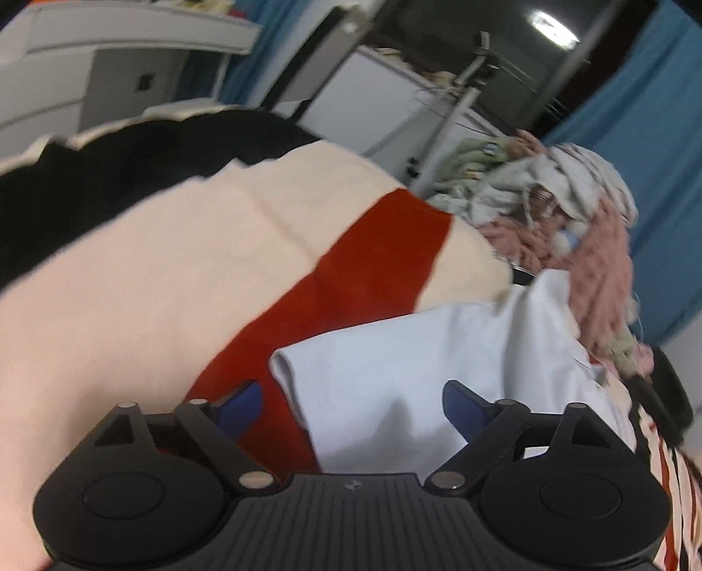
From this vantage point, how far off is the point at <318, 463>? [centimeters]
Around 15.2 cm.

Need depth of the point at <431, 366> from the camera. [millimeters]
Around 236 mm.

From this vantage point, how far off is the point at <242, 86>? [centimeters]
Around 130.6 cm.

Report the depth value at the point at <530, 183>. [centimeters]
Around 91.7 cm.

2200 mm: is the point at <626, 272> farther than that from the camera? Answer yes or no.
No.

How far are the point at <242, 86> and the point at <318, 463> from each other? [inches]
Around 68.4 in.

